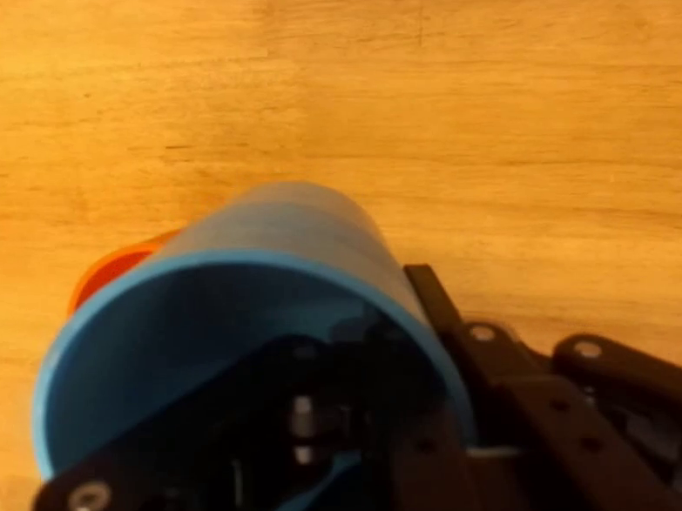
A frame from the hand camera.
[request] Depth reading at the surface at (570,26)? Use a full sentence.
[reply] The surface at (570,26) is at a depth of 24.9 centimeters.
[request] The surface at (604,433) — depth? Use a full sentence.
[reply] Along the camera's viewing axis, the surface at (604,433) is 9.5 centimeters out.
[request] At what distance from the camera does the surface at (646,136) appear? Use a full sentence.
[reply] The surface at (646,136) lies at roughly 25.7 centimeters from the camera.
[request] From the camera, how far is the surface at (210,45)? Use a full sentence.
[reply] In camera coordinates, the surface at (210,45) has a depth of 27.1 centimeters.
